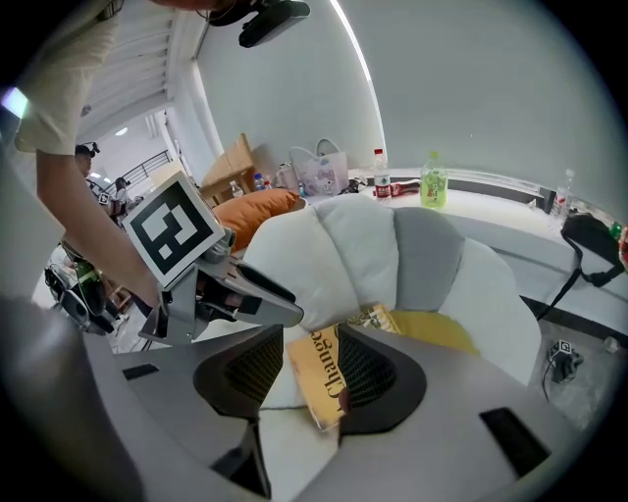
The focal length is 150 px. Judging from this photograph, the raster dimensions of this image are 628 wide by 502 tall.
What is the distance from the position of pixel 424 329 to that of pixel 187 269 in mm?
471

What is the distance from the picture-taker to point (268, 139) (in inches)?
39.38

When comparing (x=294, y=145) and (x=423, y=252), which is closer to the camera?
(x=423, y=252)

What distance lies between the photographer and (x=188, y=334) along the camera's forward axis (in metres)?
0.113

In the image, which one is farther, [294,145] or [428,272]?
[294,145]

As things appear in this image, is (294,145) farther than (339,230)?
Yes

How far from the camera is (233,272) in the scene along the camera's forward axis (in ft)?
0.436

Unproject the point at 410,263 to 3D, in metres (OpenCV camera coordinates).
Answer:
(0.267, 0.032, 0.362)

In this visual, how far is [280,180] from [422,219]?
31.76 inches

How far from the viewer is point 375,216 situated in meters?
0.373

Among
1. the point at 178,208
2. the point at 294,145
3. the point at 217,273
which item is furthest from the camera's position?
the point at 294,145

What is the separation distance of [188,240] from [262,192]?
47.7 centimetres

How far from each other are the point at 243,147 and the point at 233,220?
3.051 feet

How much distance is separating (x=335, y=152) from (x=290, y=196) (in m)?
0.525

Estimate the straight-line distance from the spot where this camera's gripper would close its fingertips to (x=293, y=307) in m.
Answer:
0.050

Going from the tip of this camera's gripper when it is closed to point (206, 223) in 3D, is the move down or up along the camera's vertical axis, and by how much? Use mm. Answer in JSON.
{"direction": "up", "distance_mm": 74}

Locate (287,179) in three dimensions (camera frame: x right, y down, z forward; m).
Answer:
(-0.158, -0.450, 0.875)

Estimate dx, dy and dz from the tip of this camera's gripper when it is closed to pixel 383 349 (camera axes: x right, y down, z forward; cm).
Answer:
(3.8, -1.0, -5.1)

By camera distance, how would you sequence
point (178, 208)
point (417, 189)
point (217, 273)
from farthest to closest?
point (417, 189)
point (217, 273)
point (178, 208)

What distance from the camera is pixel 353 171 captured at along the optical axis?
83.8 centimetres

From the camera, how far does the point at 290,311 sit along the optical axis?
14.8cm

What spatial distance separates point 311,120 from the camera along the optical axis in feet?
2.441

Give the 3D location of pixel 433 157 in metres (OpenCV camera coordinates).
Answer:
(0.415, -0.324, 0.377)

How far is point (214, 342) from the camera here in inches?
2.45

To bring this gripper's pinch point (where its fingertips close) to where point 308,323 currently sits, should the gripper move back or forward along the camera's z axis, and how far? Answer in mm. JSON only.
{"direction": "forward", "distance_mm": 191}

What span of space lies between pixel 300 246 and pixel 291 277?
0.242ft

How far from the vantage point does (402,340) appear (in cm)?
6.1
